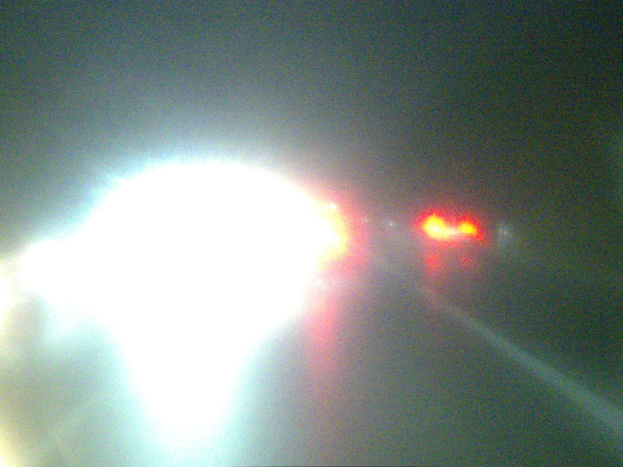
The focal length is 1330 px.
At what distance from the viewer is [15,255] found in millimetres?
12000

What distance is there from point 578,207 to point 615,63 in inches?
117

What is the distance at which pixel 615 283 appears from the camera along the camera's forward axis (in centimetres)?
2701

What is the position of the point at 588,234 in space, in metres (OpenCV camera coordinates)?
(5.66, 0.01, 27.12)

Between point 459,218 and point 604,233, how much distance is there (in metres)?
23.7

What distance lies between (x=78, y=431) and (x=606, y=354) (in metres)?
19.5

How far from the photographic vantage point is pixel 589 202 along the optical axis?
27.1 m

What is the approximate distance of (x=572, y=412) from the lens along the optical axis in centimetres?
1049

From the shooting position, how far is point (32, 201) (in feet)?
38.8

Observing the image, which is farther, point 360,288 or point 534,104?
point 534,104

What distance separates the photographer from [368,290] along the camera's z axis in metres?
25.2

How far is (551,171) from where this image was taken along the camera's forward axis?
27.2m

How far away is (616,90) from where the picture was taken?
2691 centimetres

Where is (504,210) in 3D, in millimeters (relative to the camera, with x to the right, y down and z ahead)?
(7904, -924, 54431)

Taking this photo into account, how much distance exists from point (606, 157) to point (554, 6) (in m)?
3.22

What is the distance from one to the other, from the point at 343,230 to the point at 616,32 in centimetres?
706

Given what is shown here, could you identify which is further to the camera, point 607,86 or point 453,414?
point 607,86

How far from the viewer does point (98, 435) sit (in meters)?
9.12

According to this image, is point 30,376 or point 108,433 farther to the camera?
point 30,376

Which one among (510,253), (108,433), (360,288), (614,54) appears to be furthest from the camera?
(510,253)

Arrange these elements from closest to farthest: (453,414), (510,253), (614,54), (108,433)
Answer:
(108,433)
(453,414)
(614,54)
(510,253)

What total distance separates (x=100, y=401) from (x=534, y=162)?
18087 millimetres

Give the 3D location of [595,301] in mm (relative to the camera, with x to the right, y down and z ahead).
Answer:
(5789, 1375, 27099)
